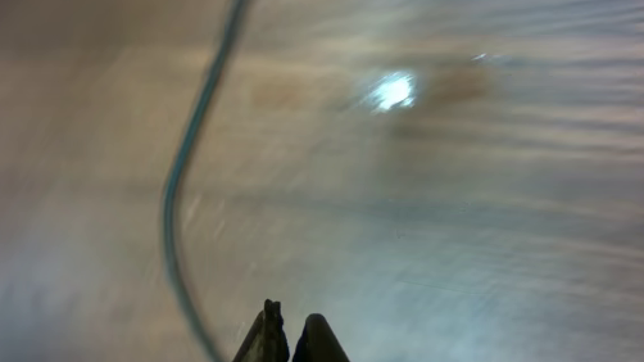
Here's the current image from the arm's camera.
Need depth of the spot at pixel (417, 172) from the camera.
19.1 cm.
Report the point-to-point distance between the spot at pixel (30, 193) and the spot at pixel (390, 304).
24.0 cm.
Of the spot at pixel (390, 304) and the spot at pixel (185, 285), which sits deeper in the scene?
The spot at pixel (185, 285).
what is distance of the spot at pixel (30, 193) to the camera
26.4 cm.
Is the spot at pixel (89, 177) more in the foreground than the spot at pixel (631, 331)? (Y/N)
N.
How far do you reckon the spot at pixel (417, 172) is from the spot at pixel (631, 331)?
11.5 cm.
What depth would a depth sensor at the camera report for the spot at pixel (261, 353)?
7.1 cm.
